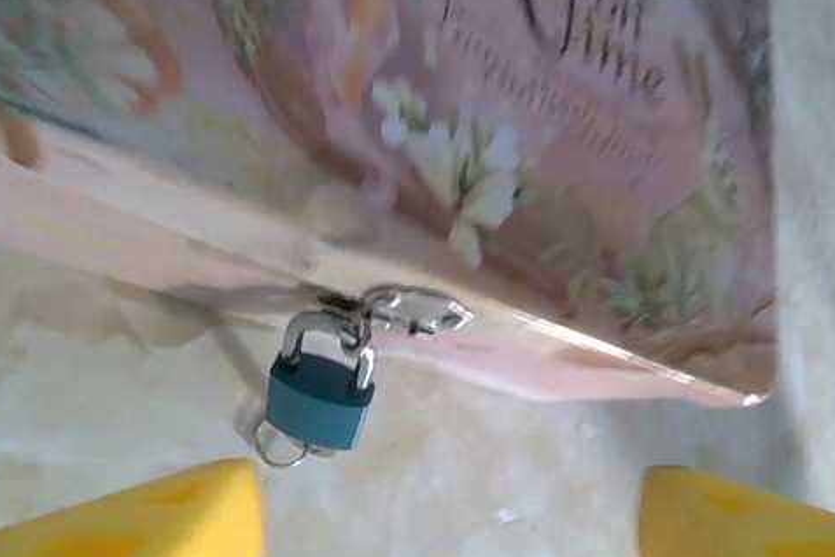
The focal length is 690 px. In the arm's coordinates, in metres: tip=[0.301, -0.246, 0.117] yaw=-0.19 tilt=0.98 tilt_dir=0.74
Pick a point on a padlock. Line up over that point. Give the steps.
Padlock: at (319, 398)
Going straight down, the gripper lands at: (376, 491)
Gap right in the picture ≈ 0.018 m (measured parallel to the ground, though from here the point appears left of the landing spot)
Gap up in the picture ≈ 0.017 m
Picture right, in the arm's axes = (cos(yaw), sin(yaw)) = (cos(-0.19), sin(-0.19)) = (0.982, -0.189)
Picture up, in the arm's axes = (-sin(yaw), cos(yaw)) = (0.189, 0.982)
Move = gap right × picture right + gap up × picture up = 0.018 × (0.982, -0.189) + 0.017 × (0.189, 0.982) = (0.021, 0.013) m
Goal = tip + move = (0.301, -0.246) + (0.021, 0.013) = (0.322, -0.233) m
Length of the move = √(0.021² + 0.013²) = 0.025 m
Lined up to begin with (within 0.02 m)? 0.025 ≥ 0.02, so no
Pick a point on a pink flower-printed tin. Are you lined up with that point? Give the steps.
Pink flower-printed tin: at (459, 53)
Going straight down, the gripper lands at: (376, 491)
Gap right in the picture ≈ 0.015 m
Gap up in the picture ≈ 0.081 m
Picture right, in the arm's axes = (cos(yaw), sin(yaw)) = (cos(-0.19), sin(-0.19)) = (0.982, -0.189)
Picture up, in the arm's axes = (-sin(yaw), cos(yaw)) = (0.189, 0.982)
Move = gap right × picture right + gap up × picture up = 0.015 × (0.982, -0.189) + 0.081 × (0.189, 0.982) = (0.030, 0.077) m
Goal = tip + move = (0.301, -0.246) + (0.030, 0.077) = (0.331, -0.169) m
Length of the move = √(0.030² + 0.077²) = 0.083 m
Lined up (within 0.02 m)? 0.083 ≥ 0.02, so no
